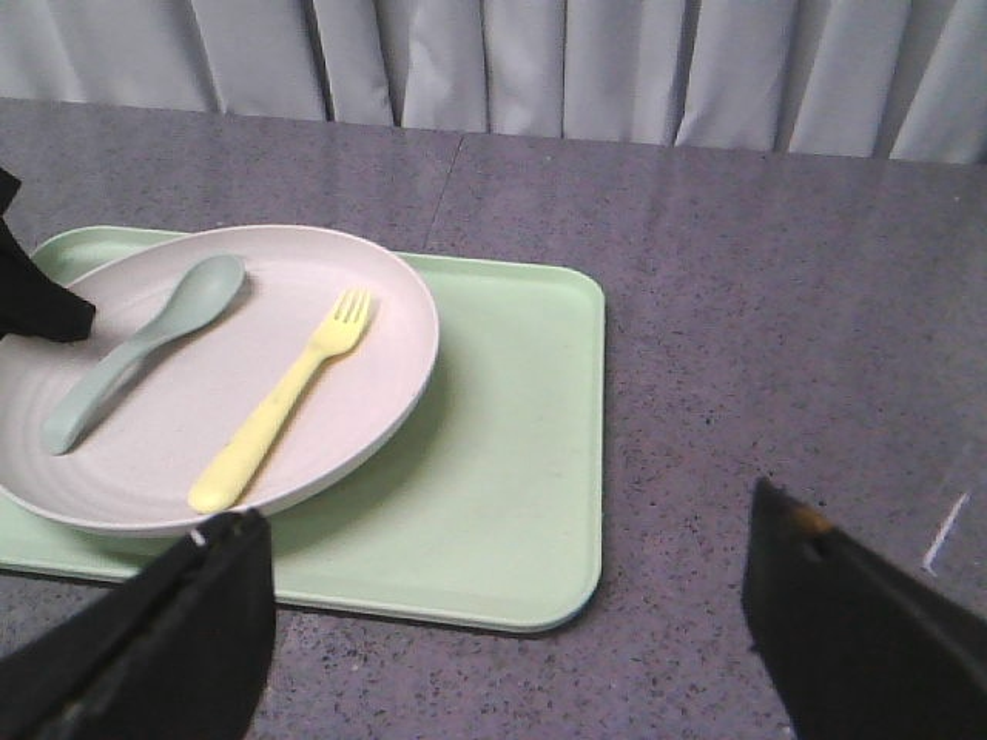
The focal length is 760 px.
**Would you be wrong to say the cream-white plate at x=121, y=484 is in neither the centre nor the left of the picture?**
Yes

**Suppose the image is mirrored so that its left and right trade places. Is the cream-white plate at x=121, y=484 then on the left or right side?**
Right

